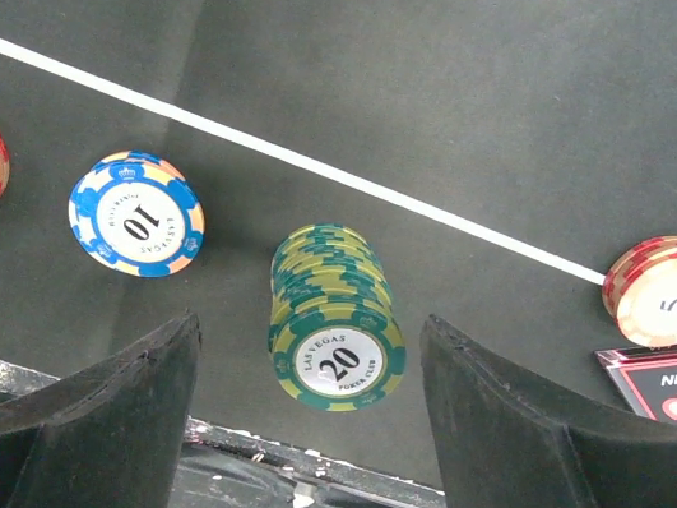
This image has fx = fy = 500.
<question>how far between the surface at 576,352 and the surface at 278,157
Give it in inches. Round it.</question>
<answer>Looks like 6 in.</answer>
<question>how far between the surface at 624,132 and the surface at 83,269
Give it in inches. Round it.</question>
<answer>Looks like 8 in.</answer>
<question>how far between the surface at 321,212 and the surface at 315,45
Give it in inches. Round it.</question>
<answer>Looks like 2 in.</answer>
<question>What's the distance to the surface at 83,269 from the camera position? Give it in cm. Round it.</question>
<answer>Roughly 19 cm from the viewpoint.</answer>
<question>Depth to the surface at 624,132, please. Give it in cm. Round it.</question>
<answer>The surface at 624,132 sits about 17 cm away.</answer>
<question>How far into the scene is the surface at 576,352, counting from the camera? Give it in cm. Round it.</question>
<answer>It's 21 cm away.</answer>
